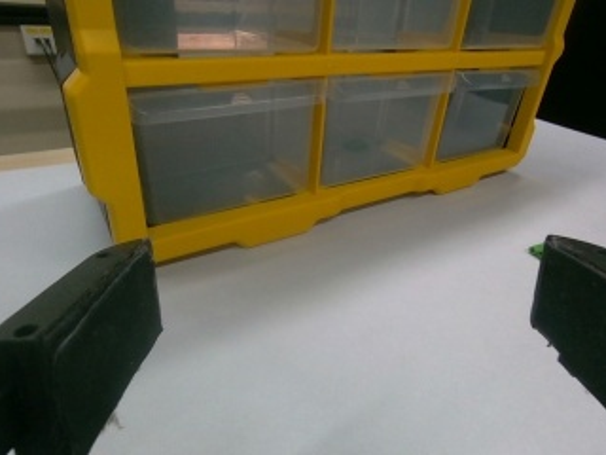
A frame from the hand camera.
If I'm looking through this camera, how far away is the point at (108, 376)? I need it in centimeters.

The point at (108, 376) sits about 7.1 cm away.

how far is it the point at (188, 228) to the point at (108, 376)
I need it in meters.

~0.181 m

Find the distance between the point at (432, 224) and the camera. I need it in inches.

It's roughly 12.6 in from the lens.

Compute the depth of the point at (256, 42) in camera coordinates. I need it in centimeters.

22.9 cm from the camera.

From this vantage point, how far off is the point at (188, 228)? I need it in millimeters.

The camera is 246 mm from the point at (188, 228).

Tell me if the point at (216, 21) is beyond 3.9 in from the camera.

yes

